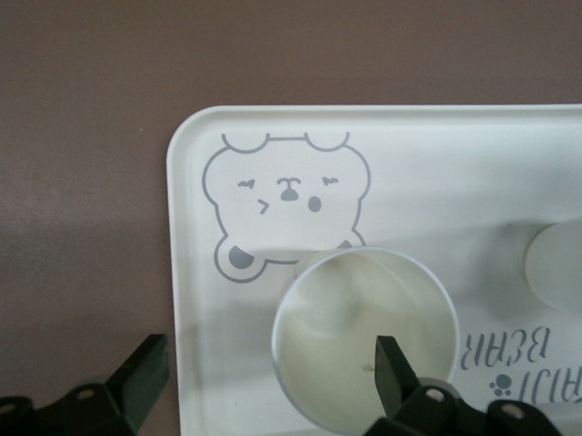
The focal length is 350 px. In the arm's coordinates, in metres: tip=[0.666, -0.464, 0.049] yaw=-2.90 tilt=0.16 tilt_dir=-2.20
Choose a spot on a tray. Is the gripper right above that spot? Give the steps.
Tray: pixel (182, 272)
Spot straight below the gripper: (271, 355)
Gap right in the image ≈ -0.049 m
Gap up in the image ≈ 0.034 m
Image right, in the arm's axes = (cos(yaw), sin(yaw)) = (cos(-2.90), sin(-2.90)) = (-0.971, -0.239)
Image up, in the arm's axes = (-sin(yaw), cos(yaw)) = (0.239, -0.971)
Move = gap right × image right + gap up × image up = -0.049 × (-0.971, -0.239) + 0.034 × (0.239, -0.971) = (0.056, -0.021) m
Target = tip + move = (0.666, -0.464) + (0.056, -0.021) = (0.722, -0.485) m
Length of the move = √(0.056² + (-0.021)²) = 0.060 m
Lined up (within 0.02 m)? 0.060 ≥ 0.02, so no
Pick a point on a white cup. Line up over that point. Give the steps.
White cup: pixel (363, 336)
Spot straight below the gripper: (271, 355)
Gap right in the image ≈ 0.057 m
Gap up in the image ≈ -0.008 m, after correcting for the viewing angle (in raw pixels, the point is above the landing spot)
Image right, in the arm's axes = (cos(yaw), sin(yaw)) = (cos(-2.90), sin(-2.90)) = (-0.971, -0.239)
Image up, in the arm's axes = (-sin(yaw), cos(yaw)) = (0.239, -0.971)
Move = gap right × image right + gap up × image up = 0.057 × (-0.971, -0.239) + (-0.008) × (0.239, -0.971) = (-0.057, -0.006) m
Target = tip + move = (0.666, -0.464) + (-0.057, -0.006) = (0.609, -0.470) m
Length of the move = √((-0.057)² + (-0.006)²) = 0.057 m
Lined up before the move (within 0.02 m)? 0.057 ≥ 0.02, so no
